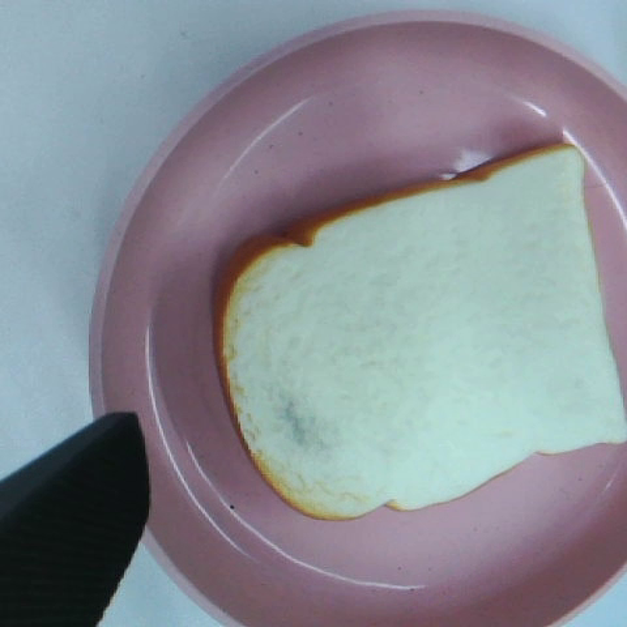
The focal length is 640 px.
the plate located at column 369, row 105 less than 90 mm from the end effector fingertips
no
